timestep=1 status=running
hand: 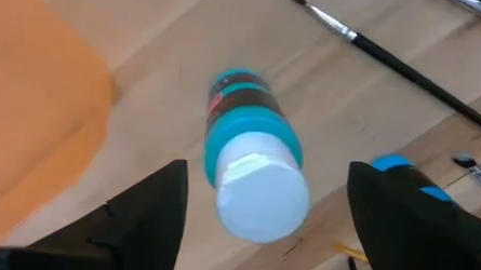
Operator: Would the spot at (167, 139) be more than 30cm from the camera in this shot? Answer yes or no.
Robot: no
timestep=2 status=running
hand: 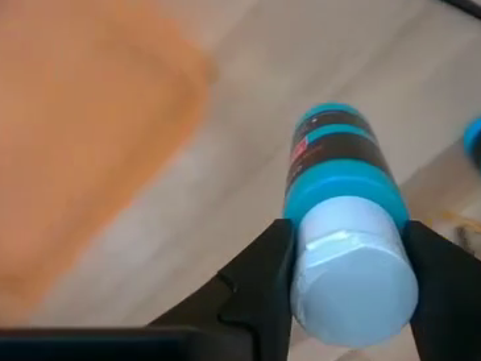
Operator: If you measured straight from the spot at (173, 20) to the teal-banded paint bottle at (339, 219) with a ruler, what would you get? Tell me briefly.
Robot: Estimated: 17.3cm.
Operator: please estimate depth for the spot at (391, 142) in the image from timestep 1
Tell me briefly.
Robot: The camera is 20.5cm from the spot at (391, 142) in the image from timestep 1.
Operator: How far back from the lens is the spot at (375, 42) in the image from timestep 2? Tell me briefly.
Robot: Depth: 21.6cm.
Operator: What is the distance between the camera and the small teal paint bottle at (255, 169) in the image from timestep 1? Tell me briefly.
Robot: The depth is 9.5cm.
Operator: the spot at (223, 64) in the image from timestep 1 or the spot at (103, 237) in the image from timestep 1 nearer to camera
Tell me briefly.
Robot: The spot at (103, 237) in the image from timestep 1 is closest.
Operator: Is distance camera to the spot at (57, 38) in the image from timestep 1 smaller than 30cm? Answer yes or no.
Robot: yes
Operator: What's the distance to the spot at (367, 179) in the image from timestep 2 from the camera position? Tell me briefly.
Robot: That's 10.0cm.
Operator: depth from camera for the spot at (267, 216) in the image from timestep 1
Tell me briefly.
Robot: I'd say 9.8cm.
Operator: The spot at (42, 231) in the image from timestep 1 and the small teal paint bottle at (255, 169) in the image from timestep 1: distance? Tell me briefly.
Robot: They're about 17.9cm apart.
